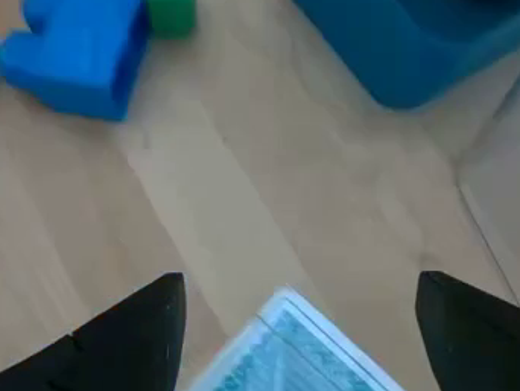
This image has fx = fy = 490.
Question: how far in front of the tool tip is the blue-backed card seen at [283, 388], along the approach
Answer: Around 7.3 cm forward.

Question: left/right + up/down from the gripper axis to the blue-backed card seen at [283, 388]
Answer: The gripper should go 0.3 cm right and 9.2 cm down.

